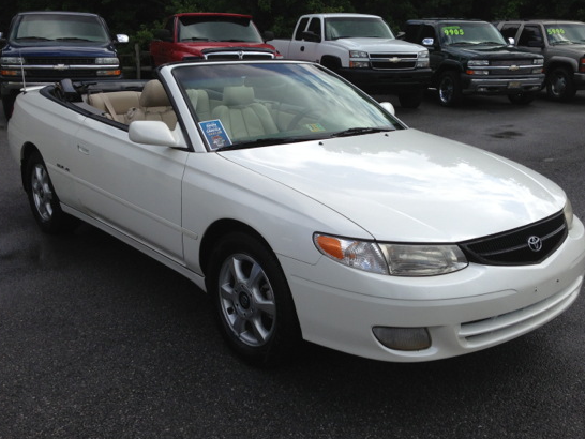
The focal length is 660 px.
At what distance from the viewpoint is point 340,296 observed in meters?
2.81

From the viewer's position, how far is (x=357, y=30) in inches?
562

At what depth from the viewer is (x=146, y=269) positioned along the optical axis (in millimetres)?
4750

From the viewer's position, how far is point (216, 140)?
3.73m

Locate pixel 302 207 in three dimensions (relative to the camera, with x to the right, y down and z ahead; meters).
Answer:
(0.05, -0.06, 2.98)

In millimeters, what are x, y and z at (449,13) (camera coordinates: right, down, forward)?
(6102, -8018, 25552)

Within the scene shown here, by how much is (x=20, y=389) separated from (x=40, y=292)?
4.03 ft

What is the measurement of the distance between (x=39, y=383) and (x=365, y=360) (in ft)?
5.30

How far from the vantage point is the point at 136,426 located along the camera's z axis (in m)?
2.88

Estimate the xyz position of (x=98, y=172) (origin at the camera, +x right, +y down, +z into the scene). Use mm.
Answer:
(-1286, -309, 4425)

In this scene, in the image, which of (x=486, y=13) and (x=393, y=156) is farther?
(x=486, y=13)

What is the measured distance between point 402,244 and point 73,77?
10.2m

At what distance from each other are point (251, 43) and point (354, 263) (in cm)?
1123

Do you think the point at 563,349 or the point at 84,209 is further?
the point at 84,209

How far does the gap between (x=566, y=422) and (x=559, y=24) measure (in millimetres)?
15320

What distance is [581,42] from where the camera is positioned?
51.8 feet

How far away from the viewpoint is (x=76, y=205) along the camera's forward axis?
4.83 meters

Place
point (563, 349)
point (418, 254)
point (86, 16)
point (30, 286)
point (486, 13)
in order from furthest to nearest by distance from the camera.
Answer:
point (486, 13) → point (86, 16) → point (30, 286) → point (563, 349) → point (418, 254)

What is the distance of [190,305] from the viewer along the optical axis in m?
4.14

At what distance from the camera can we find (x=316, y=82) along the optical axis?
4646mm

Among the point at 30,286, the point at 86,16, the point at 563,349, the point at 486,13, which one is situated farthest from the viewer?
the point at 486,13

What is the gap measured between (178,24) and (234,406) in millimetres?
11665
